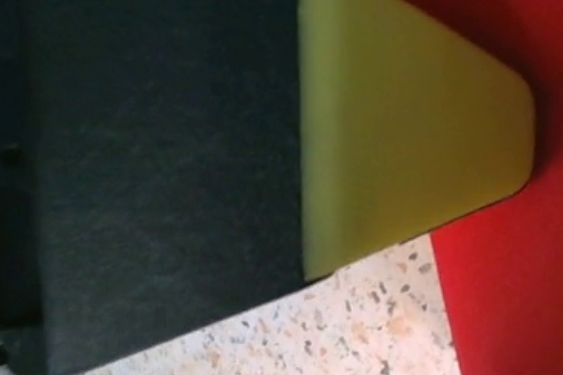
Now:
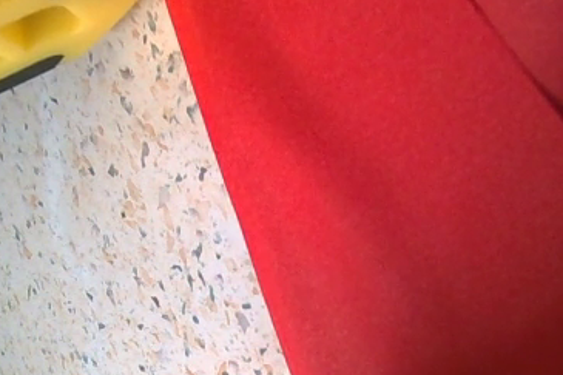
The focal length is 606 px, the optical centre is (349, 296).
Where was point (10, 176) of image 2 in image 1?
hidden
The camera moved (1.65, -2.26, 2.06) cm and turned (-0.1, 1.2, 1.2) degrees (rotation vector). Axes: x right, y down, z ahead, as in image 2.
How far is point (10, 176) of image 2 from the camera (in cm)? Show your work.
In image 1: hidden, so can't triangulate
Estimated depth ≈ 15.5 cm
